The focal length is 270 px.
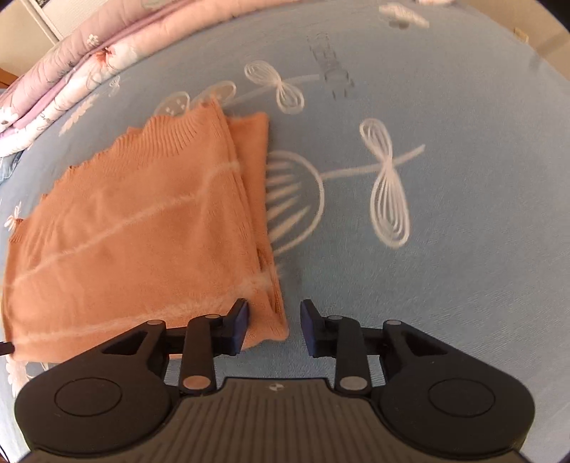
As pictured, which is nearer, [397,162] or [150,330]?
[150,330]

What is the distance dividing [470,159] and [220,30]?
53.1cm

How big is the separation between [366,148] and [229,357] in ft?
0.649

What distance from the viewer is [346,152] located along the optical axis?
0.693 ft

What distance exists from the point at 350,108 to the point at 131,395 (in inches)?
10.60

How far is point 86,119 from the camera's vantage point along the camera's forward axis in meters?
0.426

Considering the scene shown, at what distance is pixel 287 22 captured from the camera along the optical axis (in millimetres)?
358

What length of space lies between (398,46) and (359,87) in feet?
0.435

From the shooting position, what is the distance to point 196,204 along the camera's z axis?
0.202 m

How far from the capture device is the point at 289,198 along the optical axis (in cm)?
20.9

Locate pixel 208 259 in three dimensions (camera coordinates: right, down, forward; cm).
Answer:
(-5.0, 1.0, 18.7)

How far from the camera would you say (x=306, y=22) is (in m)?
0.340

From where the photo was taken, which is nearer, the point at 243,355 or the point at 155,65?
the point at 243,355

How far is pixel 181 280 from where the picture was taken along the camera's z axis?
0.189m

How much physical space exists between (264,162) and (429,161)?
0.461ft

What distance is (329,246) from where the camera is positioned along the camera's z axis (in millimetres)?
187

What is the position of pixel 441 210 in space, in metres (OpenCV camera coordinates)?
(0.124, -0.027, 0.173)

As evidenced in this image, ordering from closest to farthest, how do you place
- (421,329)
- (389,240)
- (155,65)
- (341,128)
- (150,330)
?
(150,330), (421,329), (389,240), (341,128), (155,65)

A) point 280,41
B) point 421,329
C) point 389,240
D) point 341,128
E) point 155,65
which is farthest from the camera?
point 155,65

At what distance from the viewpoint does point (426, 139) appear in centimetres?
19.7

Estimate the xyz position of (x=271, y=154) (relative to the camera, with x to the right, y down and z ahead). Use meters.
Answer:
(-0.005, -0.083, 0.230)

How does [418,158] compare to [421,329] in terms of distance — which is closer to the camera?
[421,329]

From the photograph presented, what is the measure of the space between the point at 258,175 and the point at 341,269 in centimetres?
9.8
